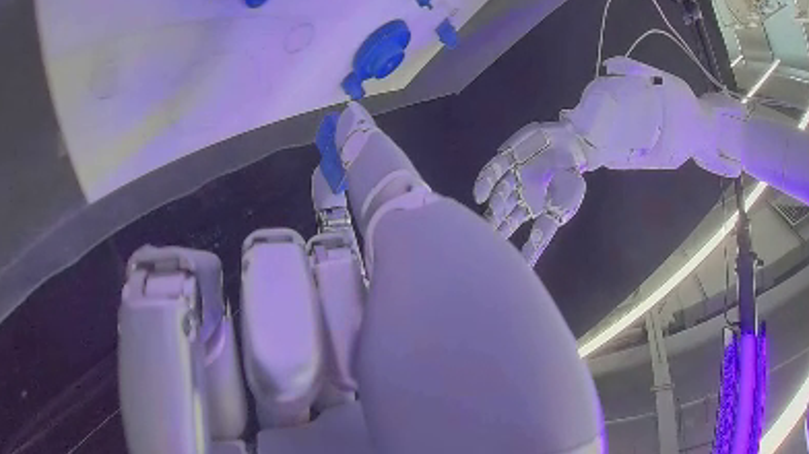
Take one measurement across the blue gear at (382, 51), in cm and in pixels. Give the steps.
True span ≈ 7.7 cm
Endpoints: (343, 84), (410, 29)
Span in pixels = √((410 - 343)² + (84 - 29)²) = 87 px
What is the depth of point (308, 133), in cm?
32.4
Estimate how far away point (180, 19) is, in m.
0.077
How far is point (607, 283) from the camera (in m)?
1.049
